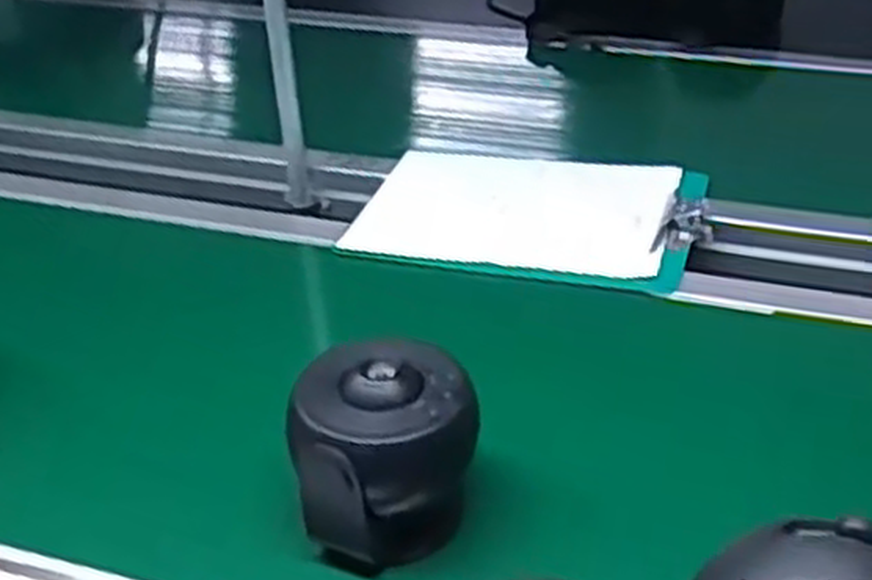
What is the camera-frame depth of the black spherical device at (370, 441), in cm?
69.1
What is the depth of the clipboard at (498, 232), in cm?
108.8
